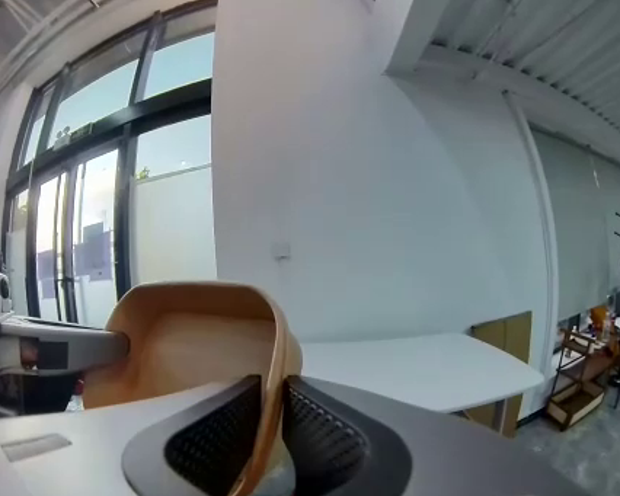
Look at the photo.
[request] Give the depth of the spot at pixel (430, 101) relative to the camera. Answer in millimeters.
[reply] It's roughly 1252 mm from the lens.
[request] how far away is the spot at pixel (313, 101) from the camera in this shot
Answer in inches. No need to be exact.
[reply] About 48 in.
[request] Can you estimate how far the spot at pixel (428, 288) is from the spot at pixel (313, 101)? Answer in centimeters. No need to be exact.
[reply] I'd say 125 cm.
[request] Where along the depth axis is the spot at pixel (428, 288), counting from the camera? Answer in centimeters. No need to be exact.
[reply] The depth is 116 cm.
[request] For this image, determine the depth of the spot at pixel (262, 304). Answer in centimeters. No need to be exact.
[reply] Around 13 cm.
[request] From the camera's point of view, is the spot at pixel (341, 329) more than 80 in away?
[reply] Nope
